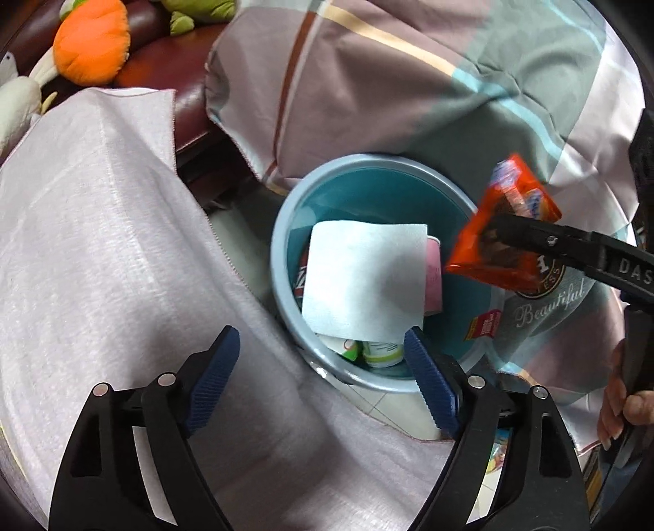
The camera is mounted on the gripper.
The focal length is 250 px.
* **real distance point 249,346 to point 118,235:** 100 mm
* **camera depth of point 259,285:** 620 mm
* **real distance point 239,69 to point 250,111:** 55 mm
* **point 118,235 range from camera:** 108 mm
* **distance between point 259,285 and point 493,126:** 582 mm
